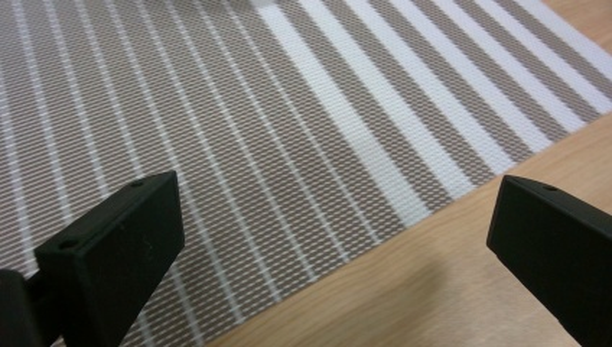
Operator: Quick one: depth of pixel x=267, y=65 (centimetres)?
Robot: around 14.2 cm
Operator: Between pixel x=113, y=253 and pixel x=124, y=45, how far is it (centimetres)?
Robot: around 11.9 cm
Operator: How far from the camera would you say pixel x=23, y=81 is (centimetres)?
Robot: around 13.0 cm
